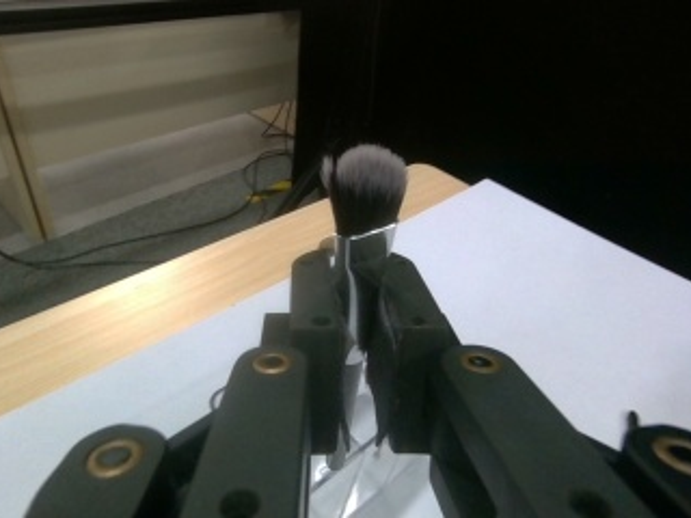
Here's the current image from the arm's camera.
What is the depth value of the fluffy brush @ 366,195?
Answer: 0.09 meters.
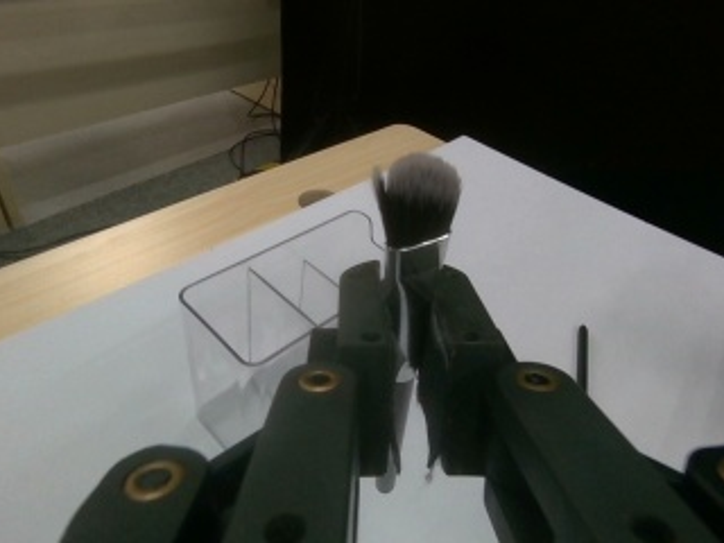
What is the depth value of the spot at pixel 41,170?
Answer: 1.51 meters.
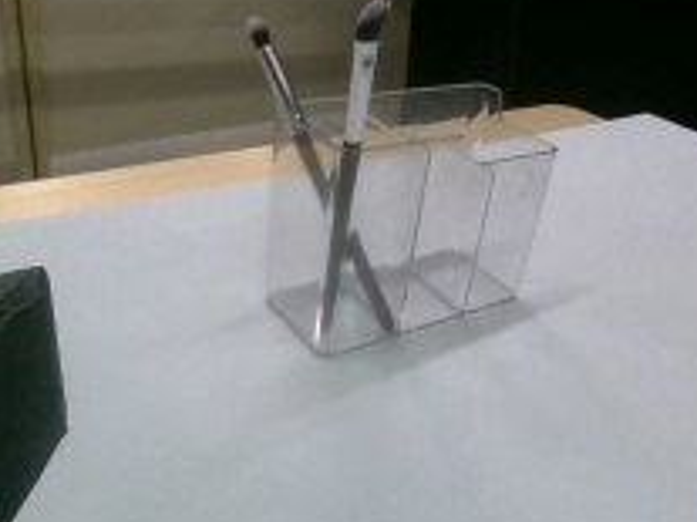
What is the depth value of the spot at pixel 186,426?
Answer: 0.28 meters.
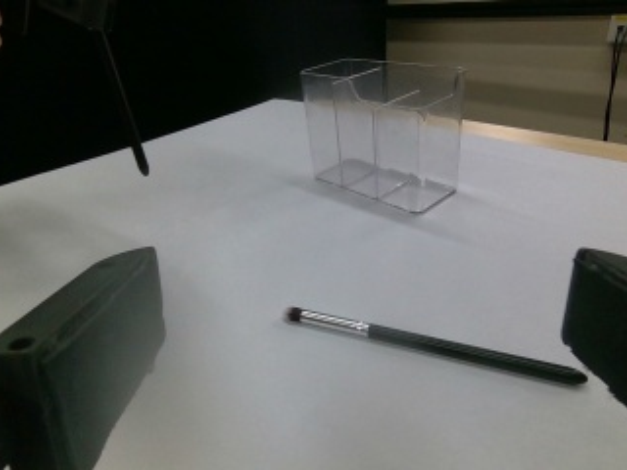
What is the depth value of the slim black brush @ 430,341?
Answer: 0.21 meters.
